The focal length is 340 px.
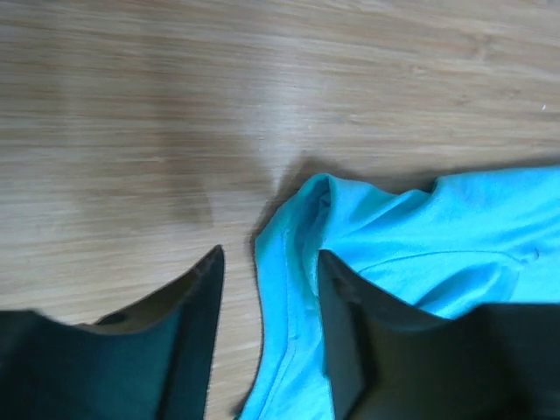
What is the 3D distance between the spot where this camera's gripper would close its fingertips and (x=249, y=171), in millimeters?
38

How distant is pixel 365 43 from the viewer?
0.462 ft

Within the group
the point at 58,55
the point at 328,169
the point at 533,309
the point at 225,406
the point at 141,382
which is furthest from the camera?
the point at 225,406

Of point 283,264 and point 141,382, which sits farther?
point 283,264

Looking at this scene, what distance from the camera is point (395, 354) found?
2.07 inches

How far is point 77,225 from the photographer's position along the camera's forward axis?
0.448 feet

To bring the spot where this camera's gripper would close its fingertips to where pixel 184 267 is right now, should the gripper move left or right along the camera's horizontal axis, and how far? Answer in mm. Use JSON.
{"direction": "left", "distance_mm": 44}

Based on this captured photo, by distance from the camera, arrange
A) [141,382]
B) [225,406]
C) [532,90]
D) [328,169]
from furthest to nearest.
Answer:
[225,406], [532,90], [328,169], [141,382]

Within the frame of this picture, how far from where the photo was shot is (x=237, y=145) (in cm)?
14.4

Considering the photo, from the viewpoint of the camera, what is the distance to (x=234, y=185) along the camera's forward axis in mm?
153

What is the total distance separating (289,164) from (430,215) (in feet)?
0.28

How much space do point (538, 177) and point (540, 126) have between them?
0.110ft

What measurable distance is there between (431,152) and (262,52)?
111mm

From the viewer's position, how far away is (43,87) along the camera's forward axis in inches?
4.28

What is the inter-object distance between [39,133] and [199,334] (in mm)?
87

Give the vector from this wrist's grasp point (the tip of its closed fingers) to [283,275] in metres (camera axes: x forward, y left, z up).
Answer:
(0.038, -0.005, -0.016)

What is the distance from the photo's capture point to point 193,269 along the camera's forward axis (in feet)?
0.38

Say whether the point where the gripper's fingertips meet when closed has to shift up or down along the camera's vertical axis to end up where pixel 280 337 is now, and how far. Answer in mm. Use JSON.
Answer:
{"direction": "down", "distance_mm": 63}

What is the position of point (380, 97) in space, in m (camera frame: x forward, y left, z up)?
(0.157, -0.046, 0.053)

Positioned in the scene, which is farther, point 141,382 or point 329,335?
point 329,335

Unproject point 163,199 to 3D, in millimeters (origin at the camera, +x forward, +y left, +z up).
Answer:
(144, 50, 5)

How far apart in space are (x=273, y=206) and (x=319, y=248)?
1.21 inches

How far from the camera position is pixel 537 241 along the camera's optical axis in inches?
10.38

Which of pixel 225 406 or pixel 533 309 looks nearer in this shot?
pixel 533 309

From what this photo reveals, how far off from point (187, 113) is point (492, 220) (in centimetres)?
19.6

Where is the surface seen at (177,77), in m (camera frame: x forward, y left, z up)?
(0.122, 0.037, 0.048)

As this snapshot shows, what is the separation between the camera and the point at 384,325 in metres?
0.07
